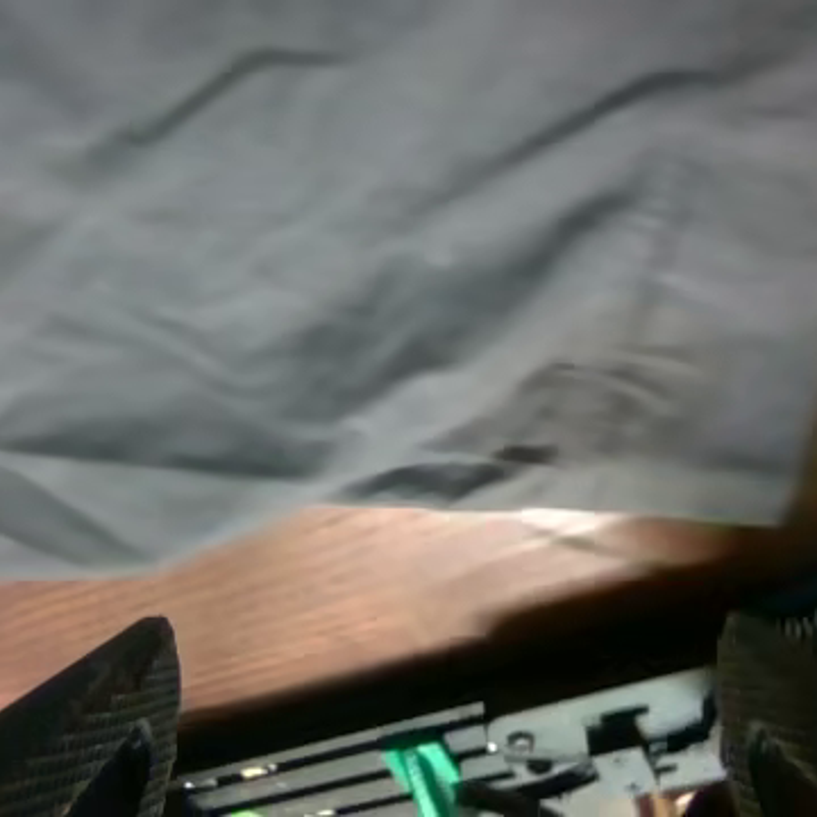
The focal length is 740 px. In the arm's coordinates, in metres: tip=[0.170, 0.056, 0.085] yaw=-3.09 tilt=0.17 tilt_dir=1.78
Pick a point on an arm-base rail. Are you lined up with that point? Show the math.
Arm-base rail: at (586, 727)
Spot straight below the gripper: (433, 319)
Error right in the image ≈ 0.048 m
Error up in the image ≈ -0.136 m
Image right, in the arm's axes = (cos(yaw), sin(yaw)) = (cos(-3.09), sin(-3.09)) = (-0.999, -0.052)
Image up, in the arm's axes = (-sin(yaw), cos(yaw)) = (0.052, -0.999)
Move = error right · image right + error up · image up = 0.048 · (-0.999, -0.052) + (-0.136) · (0.052, -0.999) = (-0.055, 0.133) m
Target = tip + move = (0.170, 0.056) + (-0.055, 0.133) = (0.115, 0.189) m
Length of the move = √((-0.055)² + 0.133²) = 0.144 m
Lined up (within 0.02 m)? 0.144 ≥ 0.02, so no
